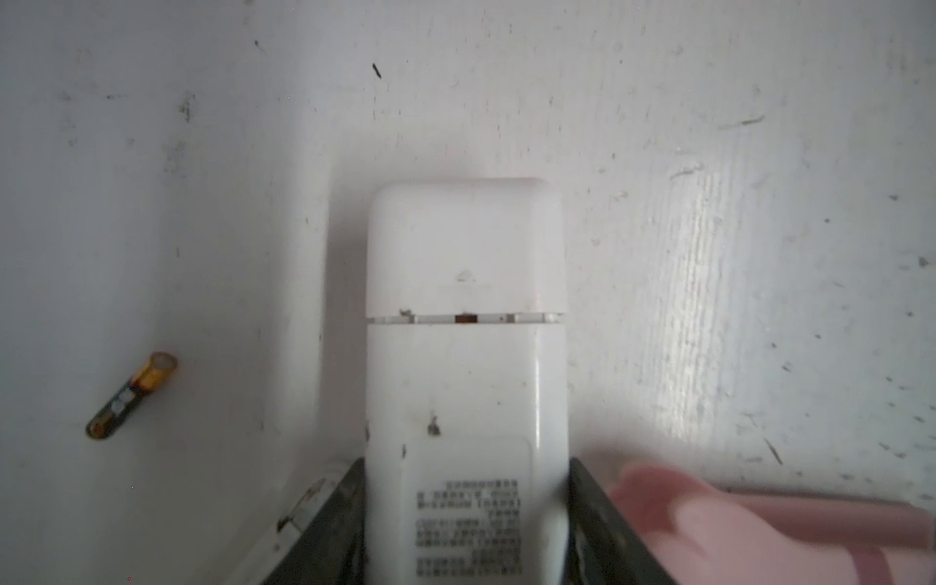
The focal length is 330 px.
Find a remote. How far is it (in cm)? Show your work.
Position in the image: (466, 303)
Opposite edges: (366, 381), (567, 381)
Size in pixels = 567 - 366 = 201 px
Real size ≈ 5.3 cm
Distance = focal length * real size / size in pixels = 330 * 5.3 / 201 = 8.7 cm
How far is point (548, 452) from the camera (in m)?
0.08
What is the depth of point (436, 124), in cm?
13.4
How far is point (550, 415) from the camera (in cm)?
8.4
